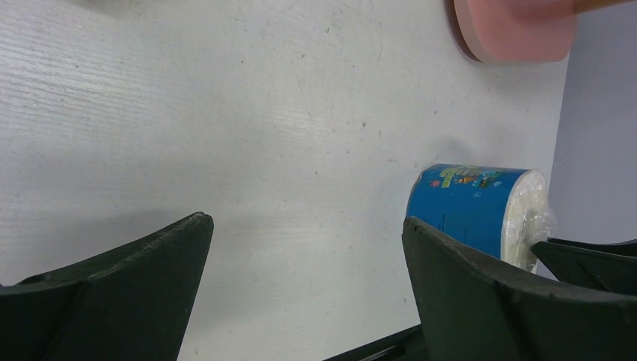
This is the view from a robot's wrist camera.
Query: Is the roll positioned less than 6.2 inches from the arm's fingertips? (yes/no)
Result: No.
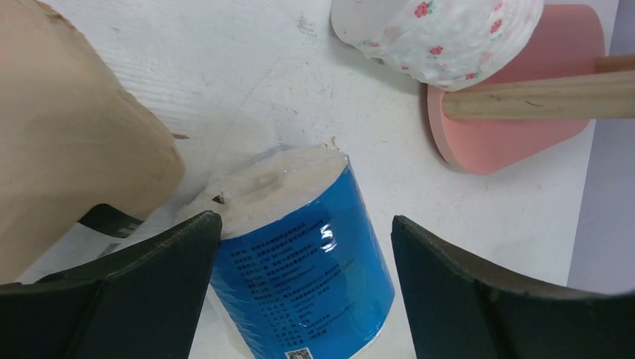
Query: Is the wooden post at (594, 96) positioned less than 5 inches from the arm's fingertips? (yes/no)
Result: No.
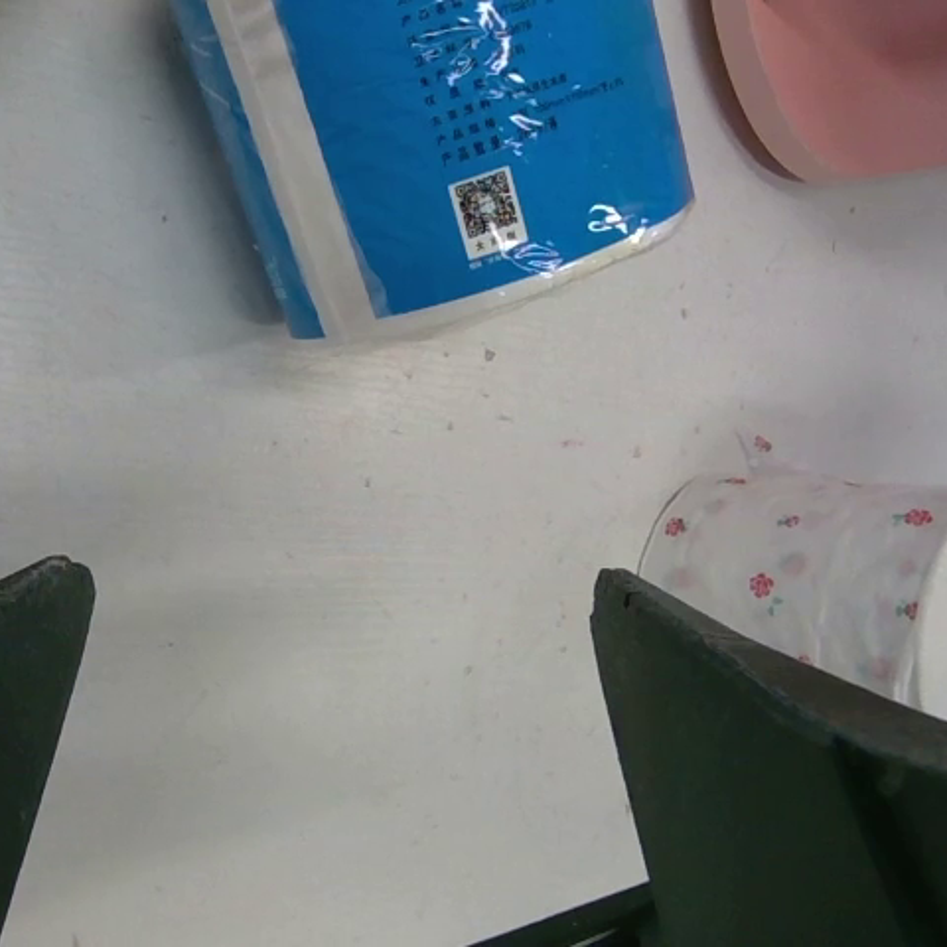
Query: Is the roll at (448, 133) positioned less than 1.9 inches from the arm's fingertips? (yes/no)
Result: No.
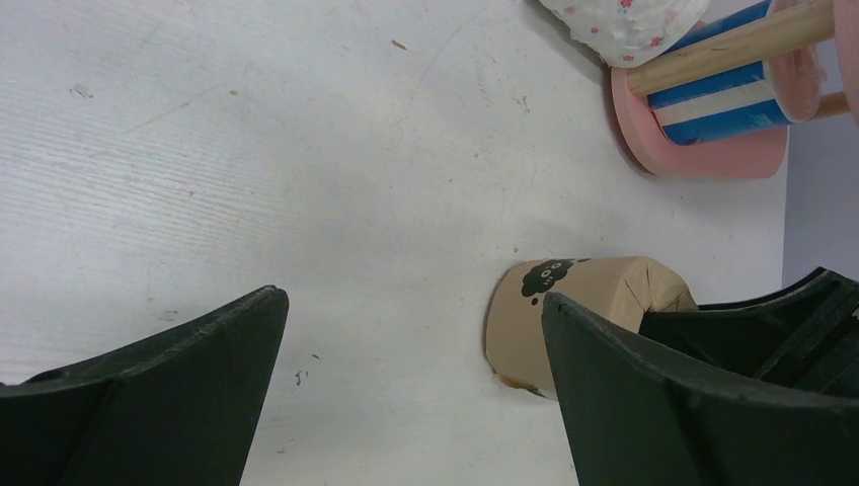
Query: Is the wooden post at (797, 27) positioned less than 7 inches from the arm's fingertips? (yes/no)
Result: No.
